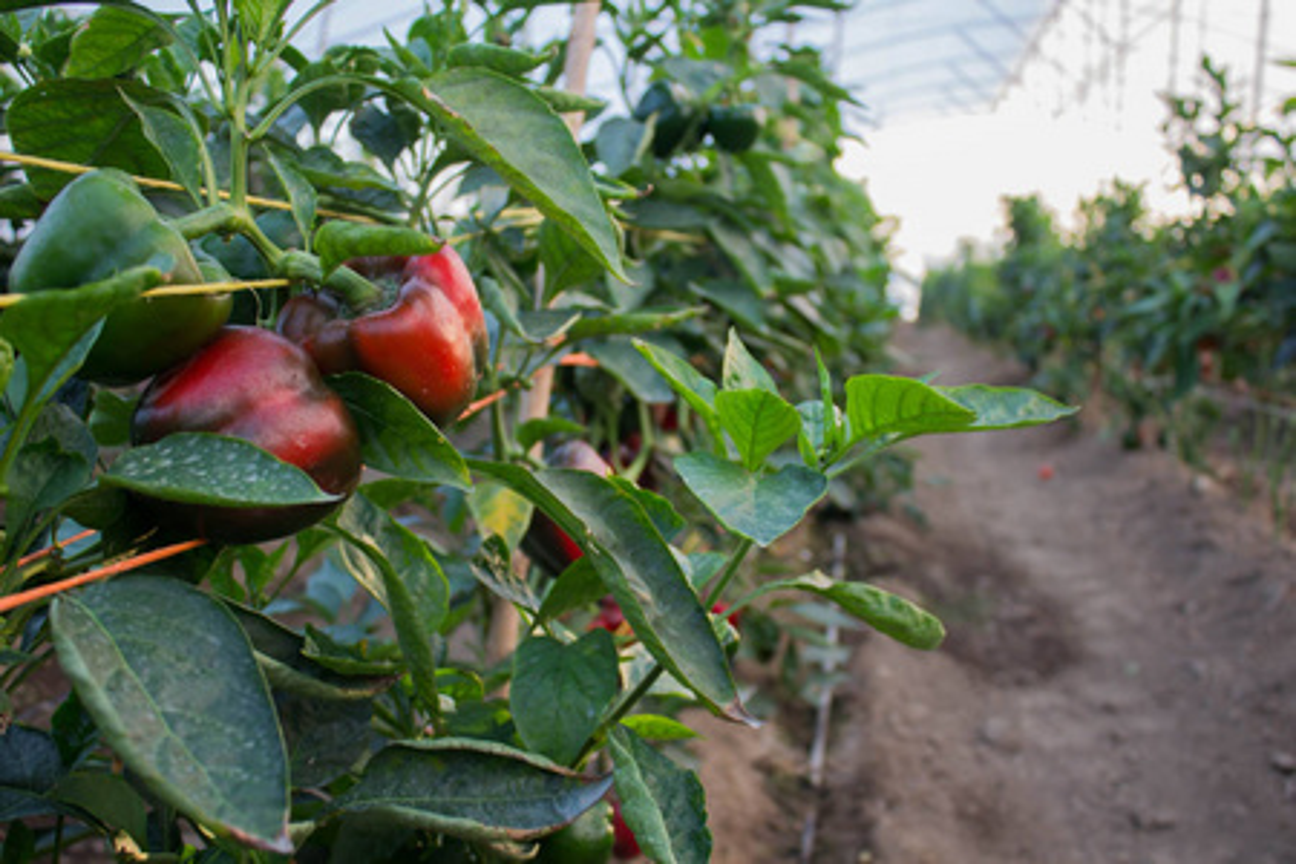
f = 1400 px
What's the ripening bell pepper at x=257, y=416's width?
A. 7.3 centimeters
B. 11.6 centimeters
A. 7.3 centimeters
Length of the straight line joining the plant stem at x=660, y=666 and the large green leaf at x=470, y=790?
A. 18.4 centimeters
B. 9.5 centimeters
B. 9.5 centimeters
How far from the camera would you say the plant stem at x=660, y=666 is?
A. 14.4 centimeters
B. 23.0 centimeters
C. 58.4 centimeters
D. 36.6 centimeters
C. 58.4 centimeters
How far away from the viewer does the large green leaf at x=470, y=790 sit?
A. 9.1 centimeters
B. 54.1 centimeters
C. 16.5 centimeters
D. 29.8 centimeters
B. 54.1 centimeters
